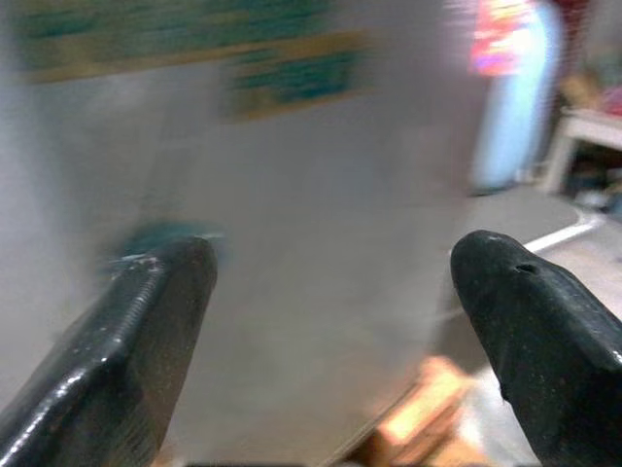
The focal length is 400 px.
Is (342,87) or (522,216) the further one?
(522,216)

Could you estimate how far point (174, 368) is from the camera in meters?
0.074

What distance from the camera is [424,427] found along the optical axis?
0.729m

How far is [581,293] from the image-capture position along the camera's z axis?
69mm

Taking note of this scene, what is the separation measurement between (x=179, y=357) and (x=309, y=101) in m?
0.243

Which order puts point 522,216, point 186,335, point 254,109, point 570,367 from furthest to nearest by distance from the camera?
point 522,216 > point 254,109 > point 186,335 > point 570,367

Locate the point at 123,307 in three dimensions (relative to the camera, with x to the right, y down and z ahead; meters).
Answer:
(-0.031, 0.013, 0.065)

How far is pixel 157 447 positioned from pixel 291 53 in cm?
24.6

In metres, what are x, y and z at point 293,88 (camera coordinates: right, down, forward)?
(-0.014, -0.099, 0.274)

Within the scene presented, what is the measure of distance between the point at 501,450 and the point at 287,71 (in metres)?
0.915

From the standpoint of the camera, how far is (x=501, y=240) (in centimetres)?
9.5

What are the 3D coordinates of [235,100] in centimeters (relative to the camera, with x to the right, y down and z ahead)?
(-5.0, -8.2, 25.0)

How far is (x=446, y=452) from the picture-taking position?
32.62 inches

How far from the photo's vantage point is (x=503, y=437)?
85.8 centimetres

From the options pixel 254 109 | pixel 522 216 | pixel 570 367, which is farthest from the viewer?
pixel 522 216

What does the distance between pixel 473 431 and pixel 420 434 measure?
0.705 ft

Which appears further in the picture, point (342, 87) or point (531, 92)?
point (531, 92)

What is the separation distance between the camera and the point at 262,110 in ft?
0.872

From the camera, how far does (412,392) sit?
2.417ft

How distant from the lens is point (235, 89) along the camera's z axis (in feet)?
0.810

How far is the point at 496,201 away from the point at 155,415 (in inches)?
36.29

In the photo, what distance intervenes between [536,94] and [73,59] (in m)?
1.007

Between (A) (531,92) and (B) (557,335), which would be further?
(A) (531,92)
